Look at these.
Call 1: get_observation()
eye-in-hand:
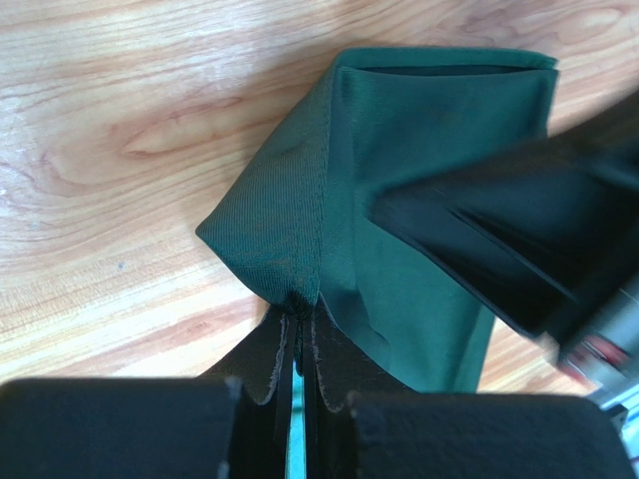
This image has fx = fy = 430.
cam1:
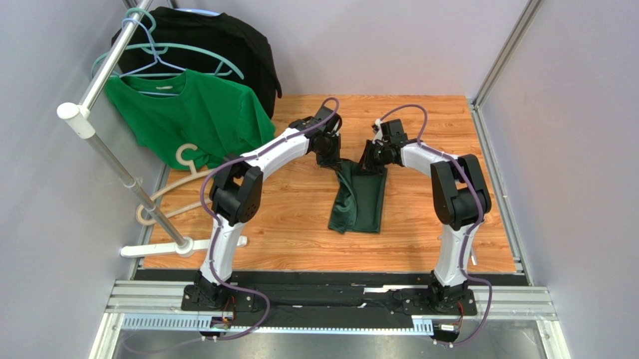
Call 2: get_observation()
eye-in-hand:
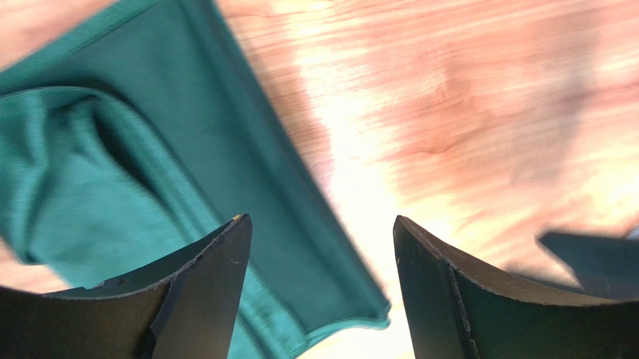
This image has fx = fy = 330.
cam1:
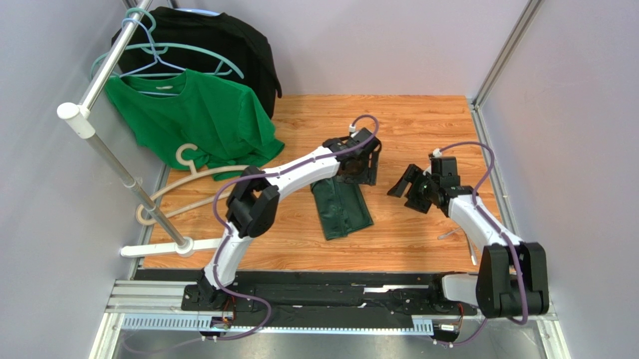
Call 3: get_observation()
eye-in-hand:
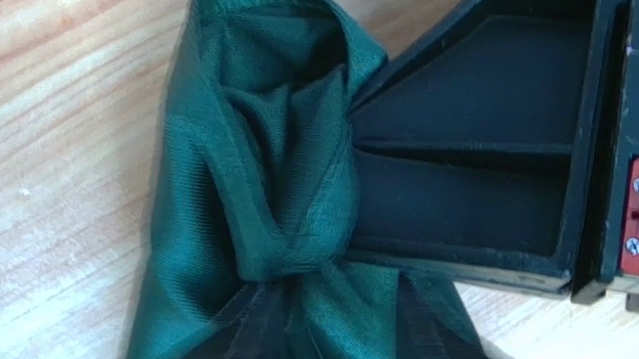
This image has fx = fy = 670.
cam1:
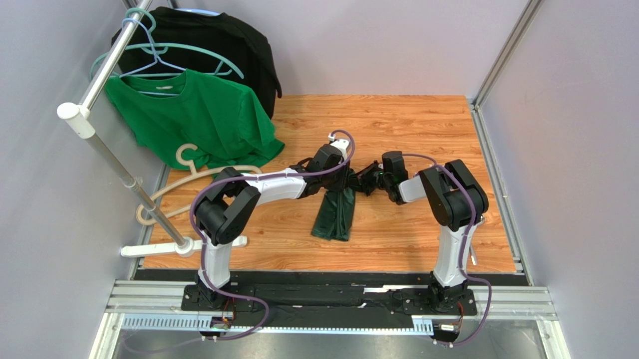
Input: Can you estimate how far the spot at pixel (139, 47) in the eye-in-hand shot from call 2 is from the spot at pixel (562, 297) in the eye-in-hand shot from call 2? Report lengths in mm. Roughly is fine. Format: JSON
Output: {"result_mm": 193}
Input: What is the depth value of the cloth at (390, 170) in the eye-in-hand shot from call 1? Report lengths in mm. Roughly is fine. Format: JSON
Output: {"result_mm": 208}
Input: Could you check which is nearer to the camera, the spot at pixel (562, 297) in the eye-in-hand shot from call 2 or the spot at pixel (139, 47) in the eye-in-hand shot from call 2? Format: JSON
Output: {"result": "spot at pixel (562, 297) in the eye-in-hand shot from call 2"}
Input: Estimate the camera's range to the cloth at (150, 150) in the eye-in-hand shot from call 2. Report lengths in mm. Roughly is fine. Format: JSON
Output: {"result_mm": 180}
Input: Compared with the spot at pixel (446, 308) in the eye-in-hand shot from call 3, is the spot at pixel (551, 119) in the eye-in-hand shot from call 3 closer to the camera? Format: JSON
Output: {"result": true}
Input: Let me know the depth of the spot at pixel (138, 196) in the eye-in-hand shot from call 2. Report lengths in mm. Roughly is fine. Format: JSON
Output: {"result_mm": 188}
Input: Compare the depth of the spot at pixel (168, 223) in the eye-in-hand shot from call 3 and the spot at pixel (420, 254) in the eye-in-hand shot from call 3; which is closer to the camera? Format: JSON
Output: {"result": "spot at pixel (420, 254) in the eye-in-hand shot from call 3"}
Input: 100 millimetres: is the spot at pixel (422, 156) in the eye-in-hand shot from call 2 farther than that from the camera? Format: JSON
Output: {"result": true}
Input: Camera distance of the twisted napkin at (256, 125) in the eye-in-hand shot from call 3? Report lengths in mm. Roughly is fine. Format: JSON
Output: {"result_mm": 154}
